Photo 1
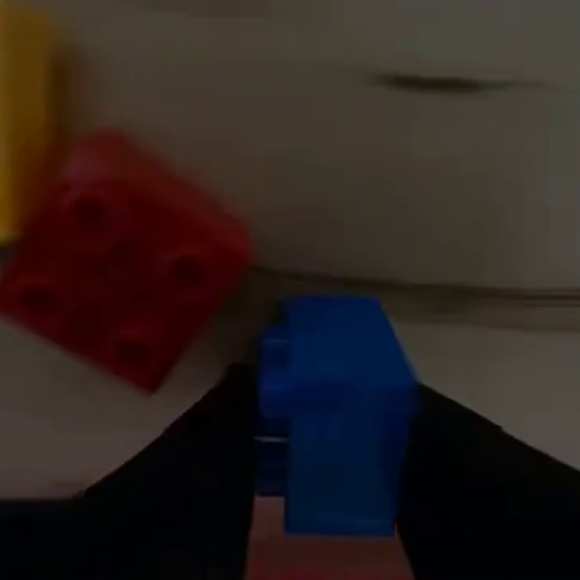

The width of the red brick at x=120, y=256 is 3.1 cm.
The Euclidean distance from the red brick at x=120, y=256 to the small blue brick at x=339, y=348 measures 3.8 cm.
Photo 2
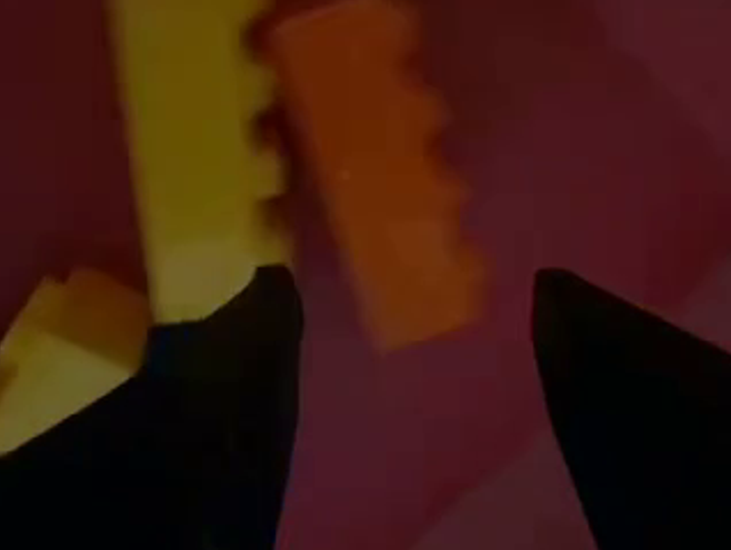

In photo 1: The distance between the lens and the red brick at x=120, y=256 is 8.0 cm.
